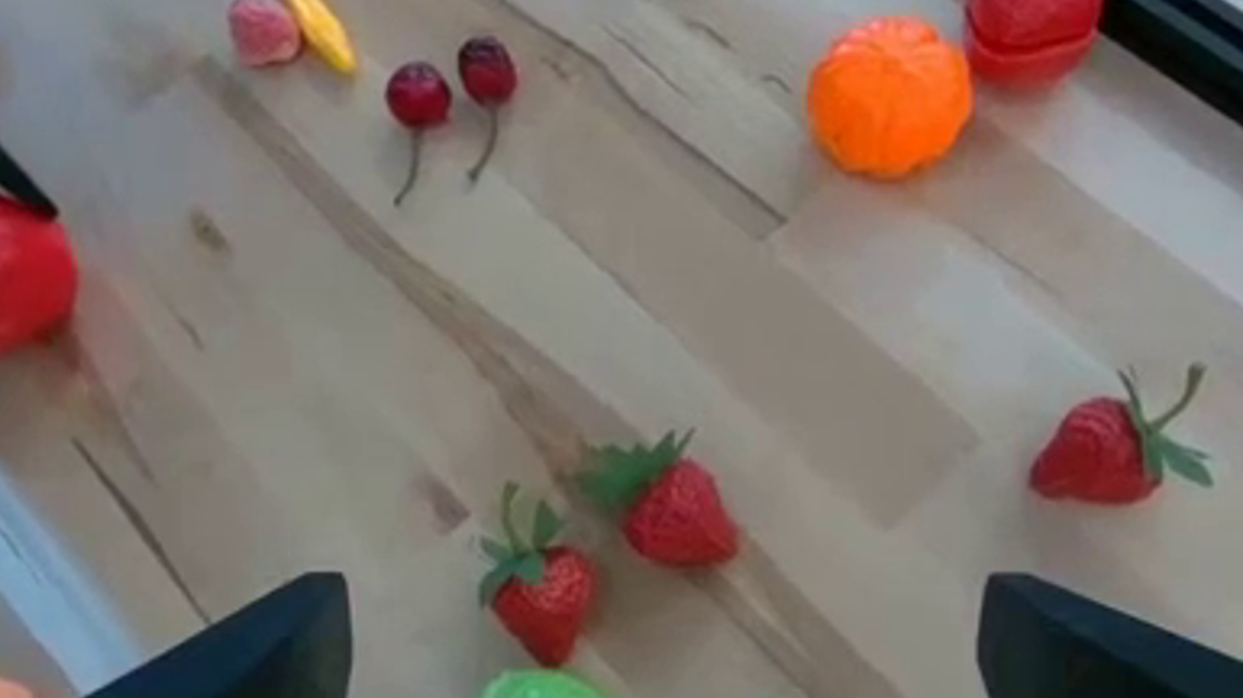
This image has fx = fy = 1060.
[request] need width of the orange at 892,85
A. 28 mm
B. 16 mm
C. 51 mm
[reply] C. 51 mm
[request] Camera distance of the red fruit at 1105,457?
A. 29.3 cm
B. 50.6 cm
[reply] A. 29.3 cm
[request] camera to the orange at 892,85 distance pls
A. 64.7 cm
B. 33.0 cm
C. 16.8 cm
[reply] B. 33.0 cm
